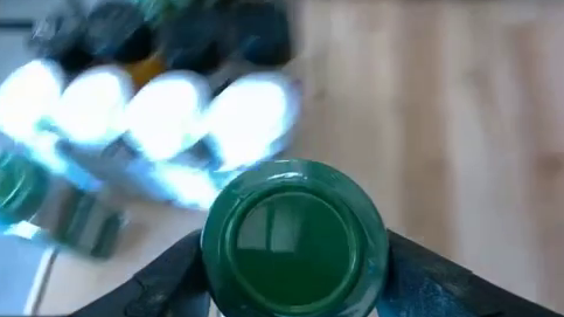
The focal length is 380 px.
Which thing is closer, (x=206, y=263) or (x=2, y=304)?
(x=206, y=263)

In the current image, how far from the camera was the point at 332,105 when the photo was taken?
1.251 feet

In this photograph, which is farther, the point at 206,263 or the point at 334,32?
the point at 334,32

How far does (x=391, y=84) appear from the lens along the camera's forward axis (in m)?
0.39

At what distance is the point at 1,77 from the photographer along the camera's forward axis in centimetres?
156.4

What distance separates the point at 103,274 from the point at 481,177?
1.051 ft

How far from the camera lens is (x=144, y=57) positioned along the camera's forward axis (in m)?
0.24

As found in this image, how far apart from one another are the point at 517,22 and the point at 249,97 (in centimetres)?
34.4

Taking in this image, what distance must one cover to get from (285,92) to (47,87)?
5.77 inches

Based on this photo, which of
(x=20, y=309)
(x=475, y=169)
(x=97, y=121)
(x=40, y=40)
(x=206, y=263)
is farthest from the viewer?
(x=20, y=309)

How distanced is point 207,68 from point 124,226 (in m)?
0.14

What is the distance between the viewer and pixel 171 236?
11.21 inches

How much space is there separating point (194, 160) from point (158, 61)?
74mm

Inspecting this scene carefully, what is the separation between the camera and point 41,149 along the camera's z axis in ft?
0.73

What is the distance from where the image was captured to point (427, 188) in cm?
33.2

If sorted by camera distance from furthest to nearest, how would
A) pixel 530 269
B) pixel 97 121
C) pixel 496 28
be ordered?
pixel 496 28, pixel 530 269, pixel 97 121

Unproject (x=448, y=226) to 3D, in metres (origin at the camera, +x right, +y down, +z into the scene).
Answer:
(0.136, 0.056, 0.316)

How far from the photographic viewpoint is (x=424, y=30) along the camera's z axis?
41.3 cm

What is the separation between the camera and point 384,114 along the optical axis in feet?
1.22

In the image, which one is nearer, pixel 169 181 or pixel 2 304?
pixel 169 181

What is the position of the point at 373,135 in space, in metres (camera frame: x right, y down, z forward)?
(0.084, -0.021, 0.362)

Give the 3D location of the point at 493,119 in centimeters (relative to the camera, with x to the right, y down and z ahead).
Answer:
(19.1, -3.5, 35.7)

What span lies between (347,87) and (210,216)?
1.060 ft
